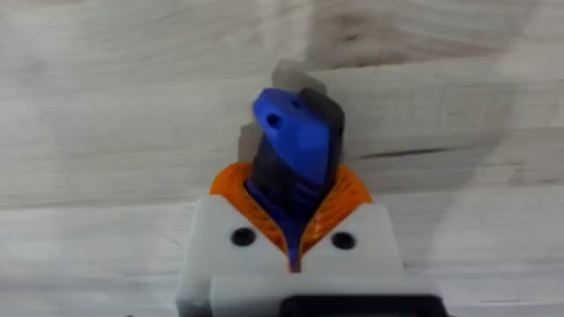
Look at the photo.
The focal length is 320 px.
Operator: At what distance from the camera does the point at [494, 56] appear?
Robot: 0.160 meters
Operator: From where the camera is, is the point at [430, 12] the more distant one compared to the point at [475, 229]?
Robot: no
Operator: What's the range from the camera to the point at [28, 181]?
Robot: 0.224 meters
